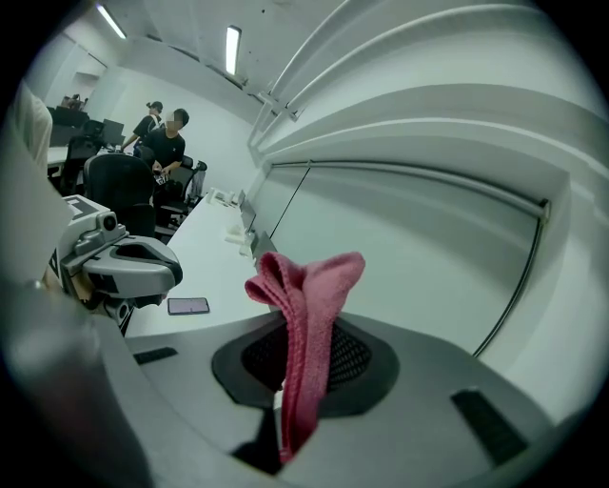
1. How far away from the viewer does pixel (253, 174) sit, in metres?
About 3.335 metres
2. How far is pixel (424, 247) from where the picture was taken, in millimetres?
About 497 millimetres
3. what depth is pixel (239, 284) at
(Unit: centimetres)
About 76.6 centimetres
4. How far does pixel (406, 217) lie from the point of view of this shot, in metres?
About 0.593 metres
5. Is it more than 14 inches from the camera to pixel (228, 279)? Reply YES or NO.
YES
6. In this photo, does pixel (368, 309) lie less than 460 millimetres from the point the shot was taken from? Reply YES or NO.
NO
